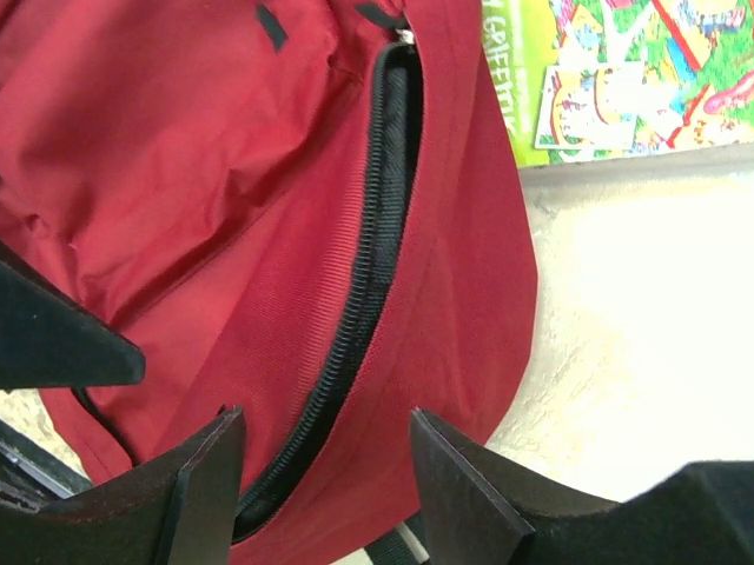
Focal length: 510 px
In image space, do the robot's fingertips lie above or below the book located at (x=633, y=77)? below
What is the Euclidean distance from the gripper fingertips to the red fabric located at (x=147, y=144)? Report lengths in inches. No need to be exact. 10 inches
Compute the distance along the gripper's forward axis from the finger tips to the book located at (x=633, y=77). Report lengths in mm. 132 millimetres
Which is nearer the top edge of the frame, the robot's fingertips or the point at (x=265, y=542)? the robot's fingertips
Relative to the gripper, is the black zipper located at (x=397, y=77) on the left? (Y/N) N
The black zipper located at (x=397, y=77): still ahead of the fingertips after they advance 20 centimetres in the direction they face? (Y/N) N
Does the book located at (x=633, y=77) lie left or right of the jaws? right
